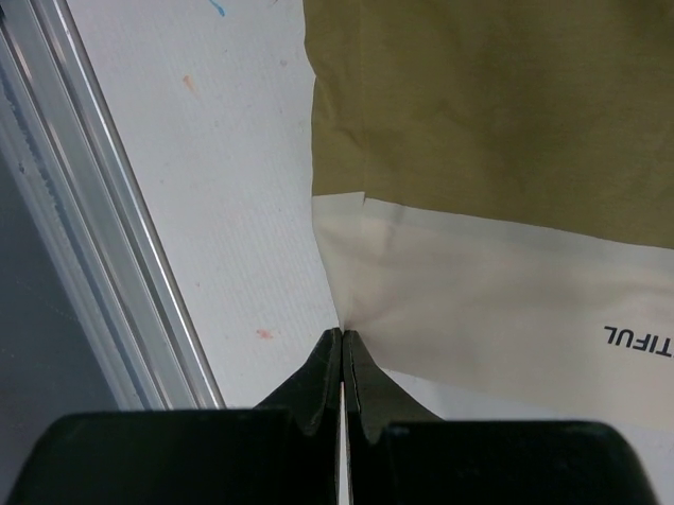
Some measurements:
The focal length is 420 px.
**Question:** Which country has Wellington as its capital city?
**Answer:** Wellington is the capital city of New Zealand.

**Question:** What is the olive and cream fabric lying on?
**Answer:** A white surface

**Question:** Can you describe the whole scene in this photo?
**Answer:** A piece of olive and cream fabric lies on a white surface marked with a few small coloured smudges, and its cream part has dark printed letters. Dark gripper fingers reach in from the bottom edge with their tips at the fabric. A shiny metallic strip runs along the left side, with a dark grey area beyond it.

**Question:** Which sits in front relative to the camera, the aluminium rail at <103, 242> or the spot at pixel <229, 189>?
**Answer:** The spot at pixel <229, 189>

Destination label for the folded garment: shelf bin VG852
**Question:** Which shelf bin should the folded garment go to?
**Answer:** The folded garment should go to shelf bin VG852.

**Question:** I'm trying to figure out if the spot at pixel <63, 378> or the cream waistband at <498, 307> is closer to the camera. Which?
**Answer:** The cream waistband at <498, 307>

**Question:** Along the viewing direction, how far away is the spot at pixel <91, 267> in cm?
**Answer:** 25.9 cm

